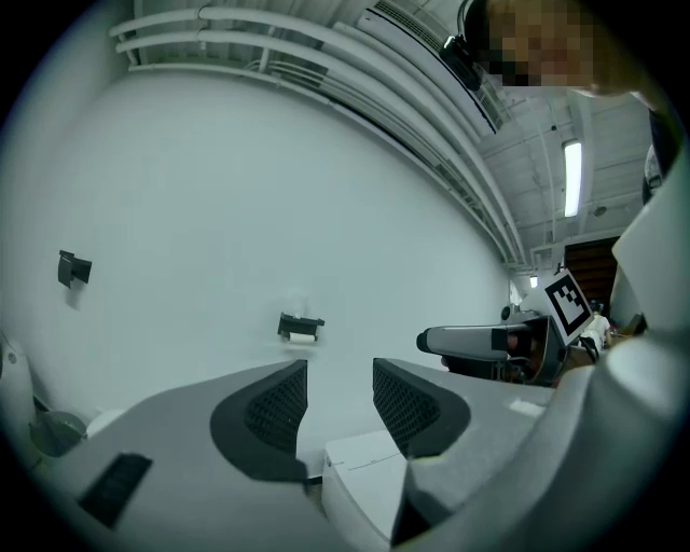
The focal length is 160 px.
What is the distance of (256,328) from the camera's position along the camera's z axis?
609 millimetres

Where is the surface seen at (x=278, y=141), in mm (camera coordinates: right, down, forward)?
(-378, -764, 734)

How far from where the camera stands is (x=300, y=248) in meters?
0.742

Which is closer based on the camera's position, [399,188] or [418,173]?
[399,188]

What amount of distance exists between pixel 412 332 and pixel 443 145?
151.3 cm

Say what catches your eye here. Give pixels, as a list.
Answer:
- holder (301, 325)

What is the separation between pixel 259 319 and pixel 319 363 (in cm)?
35.1

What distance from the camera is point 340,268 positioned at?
2.720 ft

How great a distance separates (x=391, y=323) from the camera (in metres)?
0.956

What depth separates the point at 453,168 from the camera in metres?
1.282

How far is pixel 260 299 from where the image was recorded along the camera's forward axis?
2.078 ft

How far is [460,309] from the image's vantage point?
4.693 ft

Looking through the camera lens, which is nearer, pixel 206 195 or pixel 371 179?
pixel 206 195

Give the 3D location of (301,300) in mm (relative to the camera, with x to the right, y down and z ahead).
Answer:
(-196, 111, 711)

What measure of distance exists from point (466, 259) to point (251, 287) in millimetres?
2043

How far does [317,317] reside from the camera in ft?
2.445

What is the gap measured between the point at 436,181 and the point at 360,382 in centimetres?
200.1

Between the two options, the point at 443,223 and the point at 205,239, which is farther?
the point at 443,223
